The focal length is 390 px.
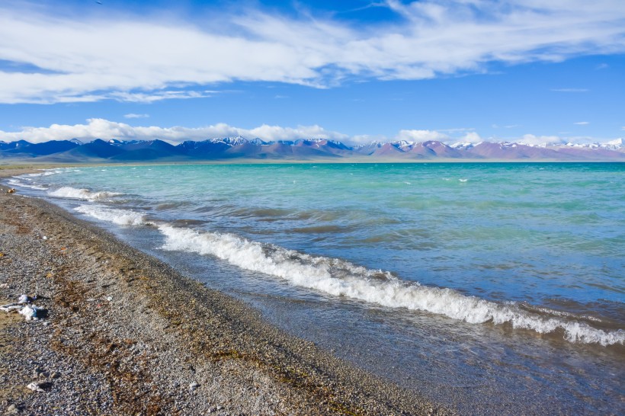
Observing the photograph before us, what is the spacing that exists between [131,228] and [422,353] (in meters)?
13.2

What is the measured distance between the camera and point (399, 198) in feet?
85.2

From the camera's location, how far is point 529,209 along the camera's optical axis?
2111cm

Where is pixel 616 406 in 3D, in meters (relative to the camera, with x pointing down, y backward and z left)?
(2.32, -4.57, -3.55)

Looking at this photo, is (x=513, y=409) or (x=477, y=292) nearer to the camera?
(x=513, y=409)

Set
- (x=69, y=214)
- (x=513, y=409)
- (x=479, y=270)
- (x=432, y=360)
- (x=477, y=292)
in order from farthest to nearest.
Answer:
(x=69, y=214), (x=479, y=270), (x=477, y=292), (x=432, y=360), (x=513, y=409)

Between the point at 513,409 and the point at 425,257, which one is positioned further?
the point at 425,257

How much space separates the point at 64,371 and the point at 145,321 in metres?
1.62

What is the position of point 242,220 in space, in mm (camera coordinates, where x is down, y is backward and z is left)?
(573, -17812, 3176)

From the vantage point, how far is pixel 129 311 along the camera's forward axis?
663 centimetres

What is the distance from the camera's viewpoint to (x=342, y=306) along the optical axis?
24.7ft

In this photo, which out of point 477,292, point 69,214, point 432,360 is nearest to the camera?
point 432,360

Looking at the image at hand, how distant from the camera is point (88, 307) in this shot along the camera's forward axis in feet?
22.0

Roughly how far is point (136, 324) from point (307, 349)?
2.72 metres

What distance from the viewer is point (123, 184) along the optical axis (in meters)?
43.5

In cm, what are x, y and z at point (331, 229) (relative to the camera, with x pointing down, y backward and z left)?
(84, -1518, -72)

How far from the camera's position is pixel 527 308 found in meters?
7.39

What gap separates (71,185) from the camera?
4019cm

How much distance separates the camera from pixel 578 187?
35.7m

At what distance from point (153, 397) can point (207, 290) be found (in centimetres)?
395

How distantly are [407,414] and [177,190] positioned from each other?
33.2m

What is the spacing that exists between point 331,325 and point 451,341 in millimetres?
1930

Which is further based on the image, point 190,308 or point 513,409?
point 190,308
